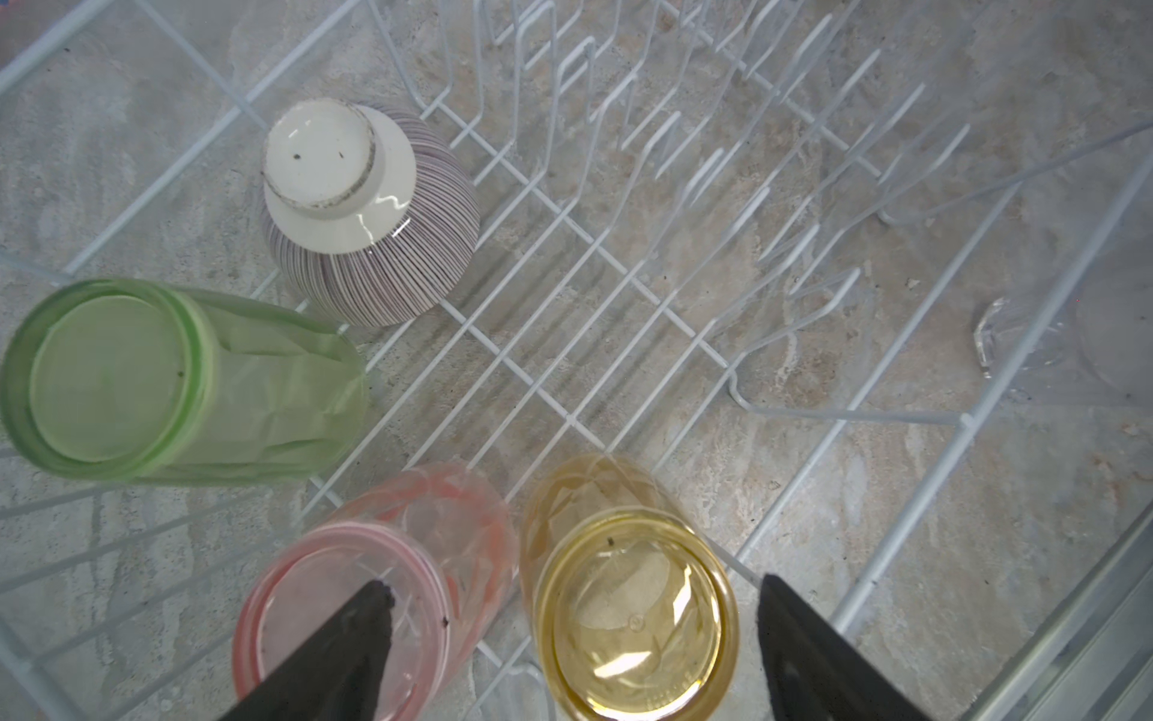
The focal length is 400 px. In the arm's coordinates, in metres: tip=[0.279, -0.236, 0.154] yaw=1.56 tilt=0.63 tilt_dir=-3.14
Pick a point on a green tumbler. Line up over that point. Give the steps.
Green tumbler: at (157, 380)
Going straight down, the gripper lands at: (564, 565)
Offset right in the picture ~ -0.133 m
Offset up in the picture ~ 0.054 m
Picture right, in the arm's axes = (cos(yaw), sin(yaw)) = (cos(1.56), sin(1.56)) = (0.011, 1.000)
Picture up, in the arm's axes = (-sin(yaw), cos(yaw)) = (-1.000, 0.011)
Move = offset right * picture right + offset up * picture up = -0.133 * (0.011, 1.000) + 0.054 * (-1.000, 0.011) = (-0.055, -0.132) m
Target = tip + move = (0.279, -0.236) + (-0.055, -0.132) = (0.224, -0.368) m
Length of the move = sqrt((-0.055)**2 + (-0.132)**2) = 0.143 m
Lined up to begin with (within 0.02 m)? 0.143 >= 0.02, so no
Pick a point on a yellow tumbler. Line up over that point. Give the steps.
Yellow tumbler: at (629, 599)
Going straight down, the gripper lands at: (564, 565)
Offset right in the picture ~ 0.020 m
Offset up in the picture ~ -0.011 m
Picture right, in the arm's axes = (cos(yaw), sin(yaw)) = (cos(1.56), sin(1.56)) = (0.011, 1.000)
Picture up, in the arm's axes = (-sin(yaw), cos(yaw)) = (-1.000, 0.011)
Move = offset right * picture right + offset up * picture up = 0.020 * (0.011, 1.000) + (-0.011) * (-1.000, 0.011) = (0.011, 0.020) m
Target = tip + move = (0.279, -0.236) + (0.011, 0.020) = (0.290, -0.216) m
Length of the move = sqrt(0.011**2 + 0.020**2) = 0.023 m
Lined up to begin with (within 0.02 m)? 0.023 >= 0.02, so no
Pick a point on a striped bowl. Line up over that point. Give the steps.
Striped bowl: at (374, 230)
Going straight down, the gripper lands at: (564, 565)
Offset right in the picture ~ -0.086 m
Offset up in the picture ~ 0.123 m
Picture right, in the arm's axes = (cos(yaw), sin(yaw)) = (cos(1.56), sin(1.56)) = (0.011, 1.000)
Picture up, in the arm's axes = (-sin(yaw), cos(yaw)) = (-1.000, 0.011)
Move = offset right * picture right + offset up * picture up = -0.086 * (0.011, 1.000) + 0.123 * (-1.000, 0.011) = (-0.124, -0.085) m
Target = tip + move = (0.279, -0.236) + (-0.124, -0.085) = (0.155, -0.321) m
Length of the move = sqrt((-0.124)**2 + (-0.085)**2) = 0.150 m
Lined up to begin with (within 0.02 m)? 0.150 >= 0.02, so no
